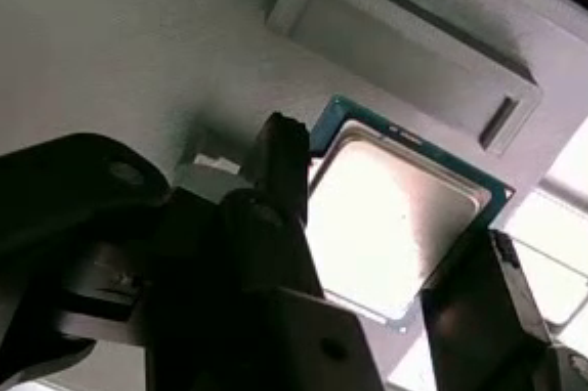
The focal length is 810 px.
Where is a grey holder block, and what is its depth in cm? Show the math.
Location: (334, 15)
Opposite edges: (385, 90), (428, 15)
Apparent span = sqrt((428 - 385)**2 + (90 - 15)**2) = 86 px
True span ~ 1.7 cm
Distance from the camera = focal length * true span / apparent span = 810 * 1.7 / 86 = 16.0 cm
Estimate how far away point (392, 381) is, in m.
0.234
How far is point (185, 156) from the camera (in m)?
0.190
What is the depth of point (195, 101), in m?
0.182
